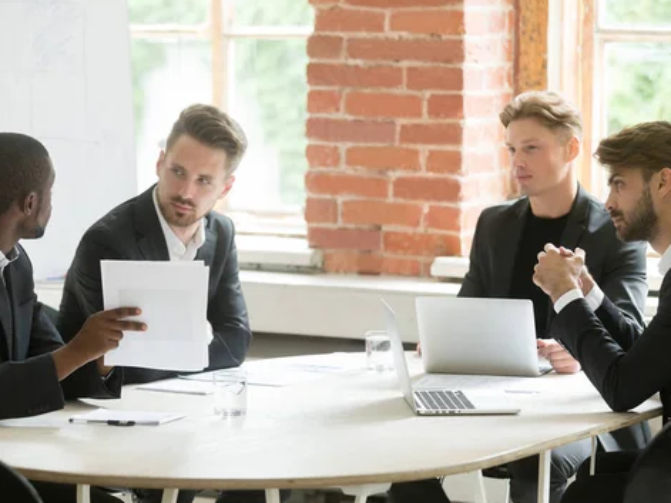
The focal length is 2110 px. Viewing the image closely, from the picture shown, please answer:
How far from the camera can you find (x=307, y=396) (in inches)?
200

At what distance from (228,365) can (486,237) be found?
1008mm

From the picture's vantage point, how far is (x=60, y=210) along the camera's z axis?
716cm

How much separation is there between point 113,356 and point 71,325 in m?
1.05

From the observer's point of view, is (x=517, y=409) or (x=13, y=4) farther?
(x=13, y=4)

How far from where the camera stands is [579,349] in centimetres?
498

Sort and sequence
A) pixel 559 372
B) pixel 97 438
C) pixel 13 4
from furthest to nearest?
pixel 13 4
pixel 559 372
pixel 97 438

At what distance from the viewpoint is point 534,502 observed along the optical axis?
17.9 feet

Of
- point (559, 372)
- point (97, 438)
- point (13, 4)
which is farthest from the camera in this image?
point (13, 4)

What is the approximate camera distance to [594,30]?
712 centimetres

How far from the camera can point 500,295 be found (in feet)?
20.6

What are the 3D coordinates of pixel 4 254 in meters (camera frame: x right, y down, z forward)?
(-0.77, 0.01, 4.88)

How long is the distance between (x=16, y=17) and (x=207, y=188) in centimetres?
152

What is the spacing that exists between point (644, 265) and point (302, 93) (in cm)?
205

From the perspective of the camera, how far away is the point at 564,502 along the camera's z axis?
489 centimetres

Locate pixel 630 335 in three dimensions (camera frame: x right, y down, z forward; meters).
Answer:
(0.76, 0.22, 5.42)

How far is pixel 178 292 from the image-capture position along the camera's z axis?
460 cm

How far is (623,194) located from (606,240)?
837 millimetres

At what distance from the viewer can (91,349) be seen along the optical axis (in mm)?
4633

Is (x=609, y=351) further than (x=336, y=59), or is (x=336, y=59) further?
(x=336, y=59)

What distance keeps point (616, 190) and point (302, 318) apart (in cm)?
214

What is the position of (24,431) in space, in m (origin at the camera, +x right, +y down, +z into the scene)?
(-0.66, 0.38, 4.47)

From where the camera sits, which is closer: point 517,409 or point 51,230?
point 517,409
